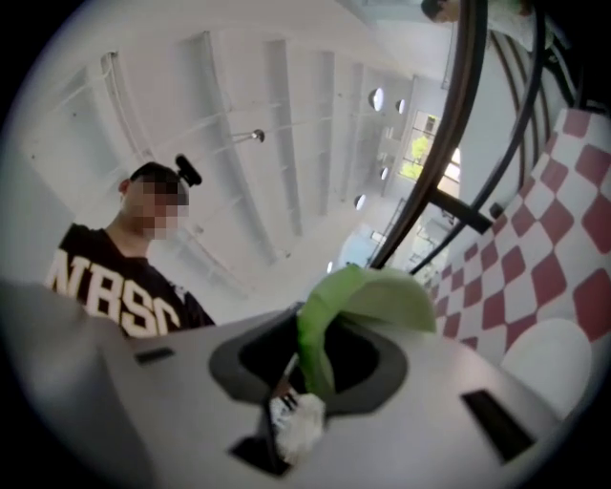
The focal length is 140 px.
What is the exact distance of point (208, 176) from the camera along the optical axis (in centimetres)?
206.4

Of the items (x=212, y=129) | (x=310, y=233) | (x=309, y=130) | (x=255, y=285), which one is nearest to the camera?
(x=212, y=129)

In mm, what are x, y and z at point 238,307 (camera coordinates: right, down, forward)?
(-2106, 2006, 3840)

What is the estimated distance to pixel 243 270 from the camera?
378.3 centimetres

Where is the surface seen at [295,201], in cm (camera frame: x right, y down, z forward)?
(-39.7, -117.4, 431.1)

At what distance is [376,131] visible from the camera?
4.84 metres

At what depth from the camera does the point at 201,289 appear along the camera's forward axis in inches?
108.71

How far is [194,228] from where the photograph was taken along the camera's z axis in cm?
210.4

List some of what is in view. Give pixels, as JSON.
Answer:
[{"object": "cabbage", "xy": [368, 298]}]

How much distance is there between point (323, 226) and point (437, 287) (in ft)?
17.38

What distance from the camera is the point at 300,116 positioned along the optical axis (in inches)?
109.38

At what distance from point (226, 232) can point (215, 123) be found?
210.6 cm

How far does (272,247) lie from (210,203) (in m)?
2.23

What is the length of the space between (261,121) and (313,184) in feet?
8.34

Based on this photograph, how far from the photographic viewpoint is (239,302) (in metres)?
3.89

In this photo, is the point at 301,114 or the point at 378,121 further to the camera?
the point at 378,121

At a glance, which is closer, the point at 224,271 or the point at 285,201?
the point at 224,271

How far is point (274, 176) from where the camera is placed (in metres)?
3.30
